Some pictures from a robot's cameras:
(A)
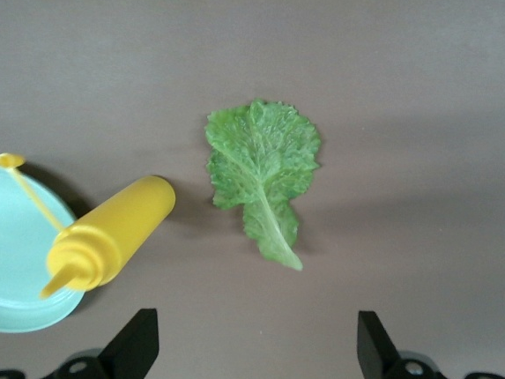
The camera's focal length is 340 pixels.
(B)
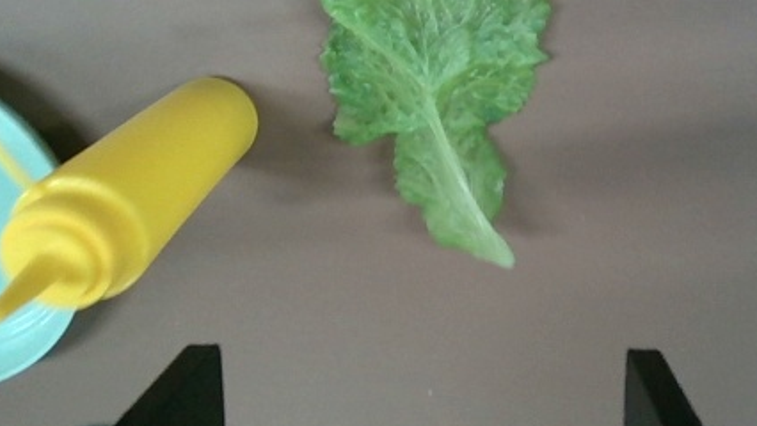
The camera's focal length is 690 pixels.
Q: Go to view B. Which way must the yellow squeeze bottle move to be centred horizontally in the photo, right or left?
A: Right.
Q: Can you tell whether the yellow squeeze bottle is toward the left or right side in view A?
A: Left.
